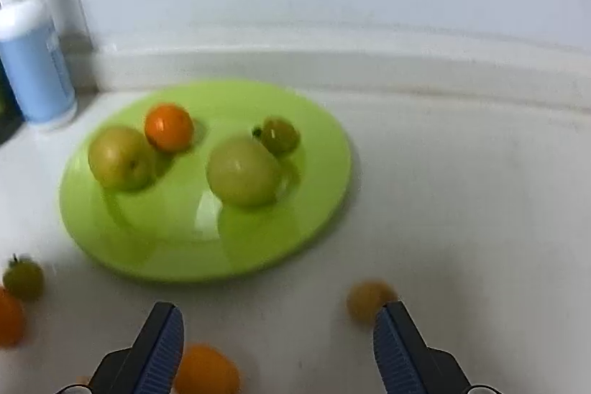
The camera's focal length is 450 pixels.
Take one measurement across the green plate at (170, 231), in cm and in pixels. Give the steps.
True size ~ 21.6 cm
Edge pixels: (61, 209), (349, 152)
Size in the image = sqrt((349 - 61)**2 + (209 - 152)**2) = 294 px
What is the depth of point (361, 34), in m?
0.396
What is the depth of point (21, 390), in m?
0.214
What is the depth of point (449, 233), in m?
0.290
